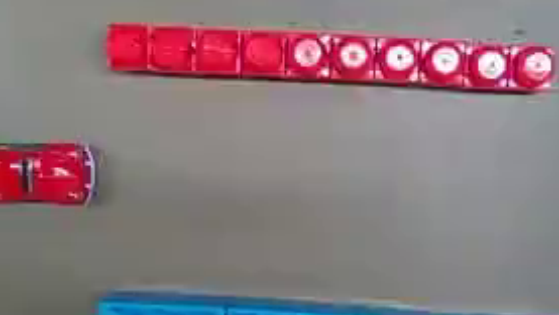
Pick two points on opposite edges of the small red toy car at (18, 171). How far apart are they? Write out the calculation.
Actual size ~ 4.2 cm
Endpoints: (18, 144), (18, 202)
Apparent size = 202 - 144 = 58 px
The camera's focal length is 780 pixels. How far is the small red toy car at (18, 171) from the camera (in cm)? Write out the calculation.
Distance from the camera = focal length * actual size / apparent size = 780 * 4.2 / 58 = 56.5 cm
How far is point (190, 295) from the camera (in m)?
0.61
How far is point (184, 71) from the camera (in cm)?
54.4
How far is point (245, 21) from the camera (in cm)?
57.3
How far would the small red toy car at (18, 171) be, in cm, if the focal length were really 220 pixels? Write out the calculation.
Distance from the camera = focal length * actual size / apparent size = 220 * 4.2 / 58 = 15.9 cm
